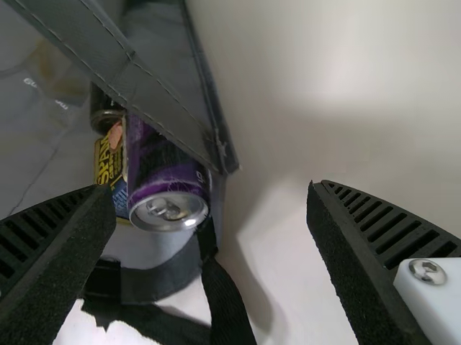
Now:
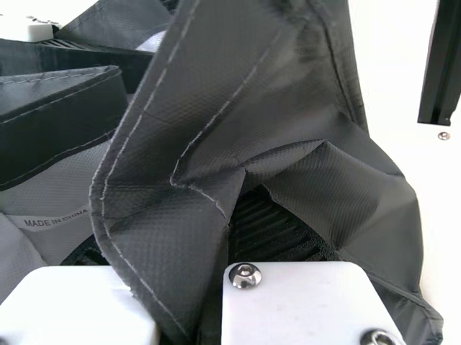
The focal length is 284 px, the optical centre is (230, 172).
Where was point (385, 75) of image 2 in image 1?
out of view
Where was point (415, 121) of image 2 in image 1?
out of view
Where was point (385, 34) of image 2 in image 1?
out of view
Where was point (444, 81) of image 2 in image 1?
out of view
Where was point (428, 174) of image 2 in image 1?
out of view
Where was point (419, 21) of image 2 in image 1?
out of view
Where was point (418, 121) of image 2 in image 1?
out of view
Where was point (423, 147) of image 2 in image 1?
out of view
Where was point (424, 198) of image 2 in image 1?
out of view
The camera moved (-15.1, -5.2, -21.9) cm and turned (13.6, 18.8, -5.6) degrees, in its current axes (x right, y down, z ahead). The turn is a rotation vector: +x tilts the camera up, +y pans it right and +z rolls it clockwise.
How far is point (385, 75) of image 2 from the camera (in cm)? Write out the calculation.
Same point in image 1: out of view, so can't triangulate
Depth ≈ 47.5 cm
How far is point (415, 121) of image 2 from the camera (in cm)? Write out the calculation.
Same point in image 1: out of view, so can't triangulate
Depth ≈ 42.1 cm
